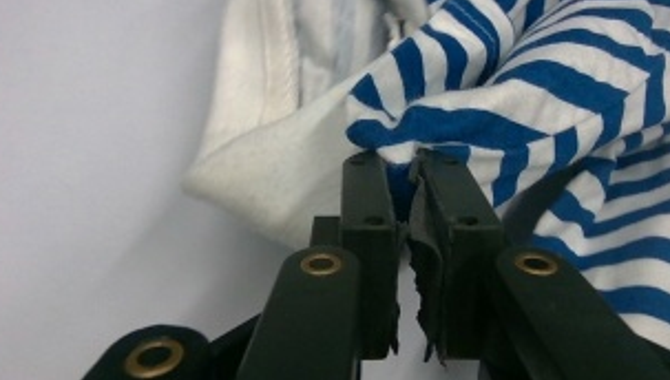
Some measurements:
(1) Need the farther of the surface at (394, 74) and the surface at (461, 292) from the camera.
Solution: The surface at (394, 74)
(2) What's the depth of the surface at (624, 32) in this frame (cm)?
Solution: 12.8 cm
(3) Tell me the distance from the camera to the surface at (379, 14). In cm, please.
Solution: 15.4 cm
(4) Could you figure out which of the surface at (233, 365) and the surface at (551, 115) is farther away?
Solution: The surface at (551, 115)
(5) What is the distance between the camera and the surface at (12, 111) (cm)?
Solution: 16.7 cm
